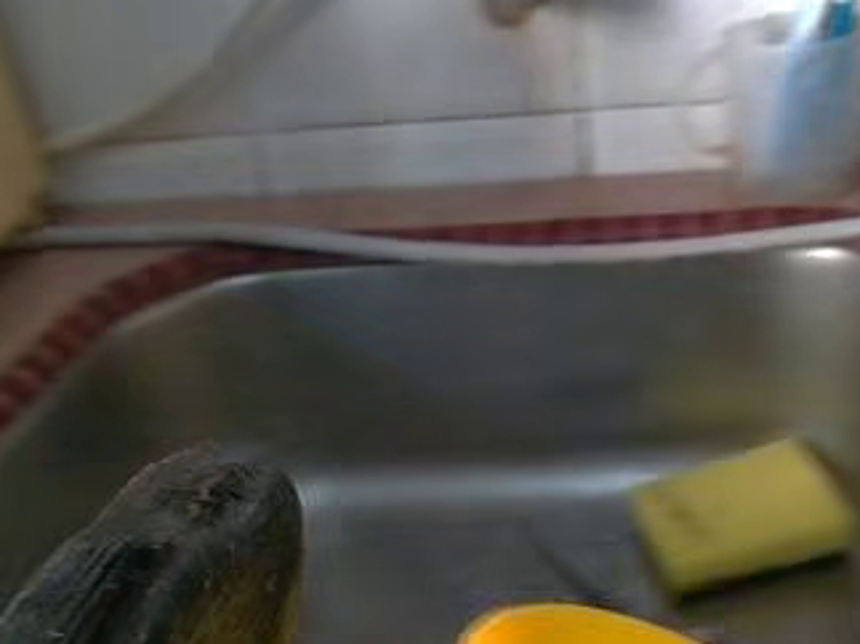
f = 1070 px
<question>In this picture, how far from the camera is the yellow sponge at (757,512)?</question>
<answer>I'd say 20.9 in.</answer>
